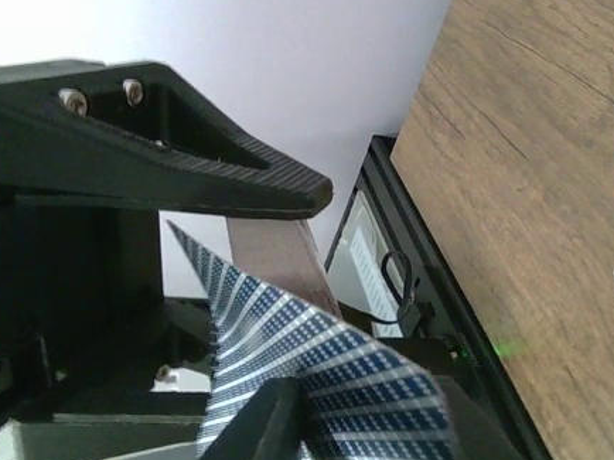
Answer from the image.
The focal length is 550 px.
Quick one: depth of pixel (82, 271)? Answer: ~170mm
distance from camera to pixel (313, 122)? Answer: ~614mm
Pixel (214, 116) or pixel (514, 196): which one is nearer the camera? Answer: pixel (214, 116)
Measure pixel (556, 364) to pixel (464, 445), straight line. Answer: ~302mm
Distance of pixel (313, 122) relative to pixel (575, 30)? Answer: ~325mm
